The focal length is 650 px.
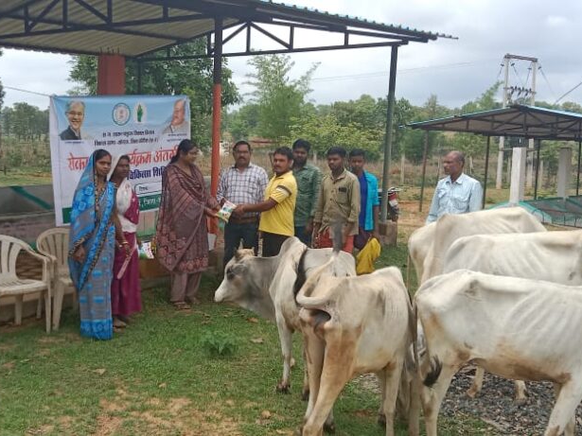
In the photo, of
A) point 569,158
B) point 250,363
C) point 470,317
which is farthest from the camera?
point 569,158

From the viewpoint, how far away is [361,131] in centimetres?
2588

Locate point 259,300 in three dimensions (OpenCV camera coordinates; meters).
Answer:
(-0.24, 0.63, 4.99)

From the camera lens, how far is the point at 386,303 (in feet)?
12.0

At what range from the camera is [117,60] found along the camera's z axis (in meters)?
10.4

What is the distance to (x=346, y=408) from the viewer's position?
449 centimetres

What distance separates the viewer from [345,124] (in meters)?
28.4

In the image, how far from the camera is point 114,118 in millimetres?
7041

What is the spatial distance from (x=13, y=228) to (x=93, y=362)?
365 centimetres

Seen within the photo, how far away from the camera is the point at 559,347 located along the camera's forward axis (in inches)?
138

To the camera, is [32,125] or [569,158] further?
[32,125]

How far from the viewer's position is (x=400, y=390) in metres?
4.20

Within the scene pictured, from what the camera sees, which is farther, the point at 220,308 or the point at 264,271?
the point at 220,308

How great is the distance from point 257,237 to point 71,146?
2168 millimetres

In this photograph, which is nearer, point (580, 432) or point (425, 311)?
point (425, 311)

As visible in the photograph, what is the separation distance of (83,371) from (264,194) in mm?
2622

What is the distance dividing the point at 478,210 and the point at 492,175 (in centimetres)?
2924

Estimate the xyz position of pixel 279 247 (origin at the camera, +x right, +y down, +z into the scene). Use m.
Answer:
(-0.12, 0.29, 6.55)

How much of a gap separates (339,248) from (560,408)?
1.43m

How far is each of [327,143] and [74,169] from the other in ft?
62.4

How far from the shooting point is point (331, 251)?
437cm

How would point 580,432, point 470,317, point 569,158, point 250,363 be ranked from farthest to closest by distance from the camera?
point 569,158 → point 250,363 → point 580,432 → point 470,317

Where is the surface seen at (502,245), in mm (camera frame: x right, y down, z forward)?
(1492, 195, 4849)
